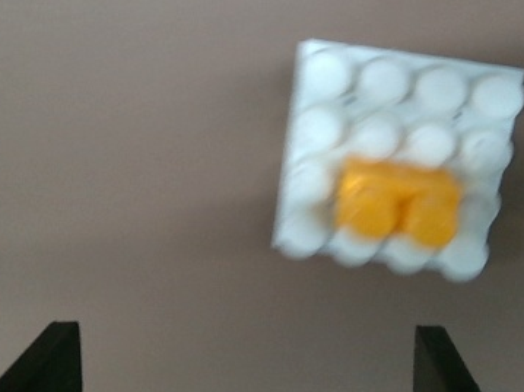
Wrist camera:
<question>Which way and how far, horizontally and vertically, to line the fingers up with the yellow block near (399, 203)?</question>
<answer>right: 69 mm, up: 9 mm</answer>
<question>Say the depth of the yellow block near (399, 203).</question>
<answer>296 mm</answer>
